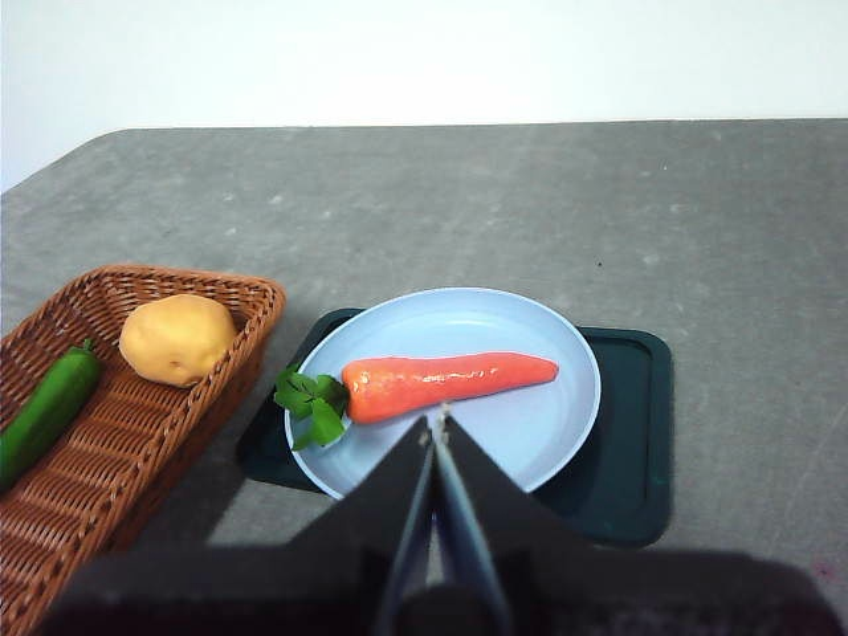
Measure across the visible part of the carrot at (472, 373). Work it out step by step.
Physical size ~ 13.2 cm
Edge pixels: (349, 394), (551, 360)
Size in pixels = sqrt((551 - 349)**2 + (394 - 360)**2) = 205 px
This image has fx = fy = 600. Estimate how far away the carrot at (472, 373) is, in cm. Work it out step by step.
Distance from the camera = focal length * physical size / size in pixels = 600 * 13.2 / 205 = 38.6 cm
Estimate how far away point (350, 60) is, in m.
0.760
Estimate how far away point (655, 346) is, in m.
0.407
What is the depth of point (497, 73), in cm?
71.4
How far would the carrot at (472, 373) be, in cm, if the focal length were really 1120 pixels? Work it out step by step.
Distance from the camera = focal length * physical size / size in pixels = 1120 * 13.2 / 205 = 72.1 cm
